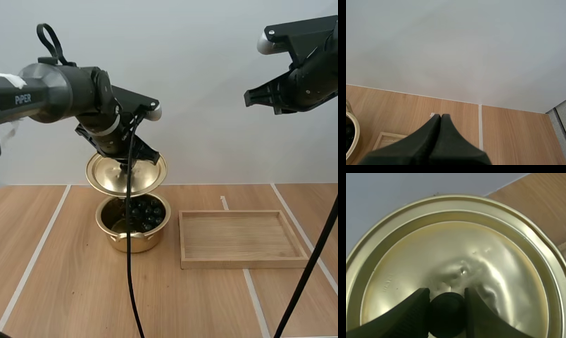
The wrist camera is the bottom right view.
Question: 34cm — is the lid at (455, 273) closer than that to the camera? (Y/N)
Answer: Y.

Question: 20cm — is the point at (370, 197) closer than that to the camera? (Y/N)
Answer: N.

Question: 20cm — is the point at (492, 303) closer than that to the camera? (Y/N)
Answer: Y.

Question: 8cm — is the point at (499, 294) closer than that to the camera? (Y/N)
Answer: N.

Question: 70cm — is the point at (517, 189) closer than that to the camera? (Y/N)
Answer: Y.

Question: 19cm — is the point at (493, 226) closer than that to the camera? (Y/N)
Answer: Y.

